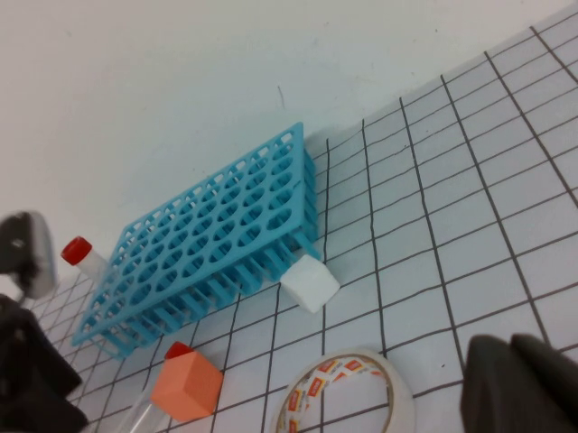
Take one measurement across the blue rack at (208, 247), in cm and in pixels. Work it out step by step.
Physical size: about 27.0 cm
Opposite edges: (77, 328), (313, 186)
Size in the image = sqrt((313 - 77)^2 + (328 - 186)^2) = 275 px
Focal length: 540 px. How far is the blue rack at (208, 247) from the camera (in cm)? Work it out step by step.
Distance = focal length * physical size / size in the image = 540 * 27.0 / 275 = 53.0 cm
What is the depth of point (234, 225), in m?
0.516
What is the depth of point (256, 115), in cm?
63.5
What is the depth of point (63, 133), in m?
0.684
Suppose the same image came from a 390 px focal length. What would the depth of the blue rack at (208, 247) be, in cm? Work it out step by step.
Distance = focal length * physical size / size in the image = 390 * 27.0 / 275 = 38.3 cm
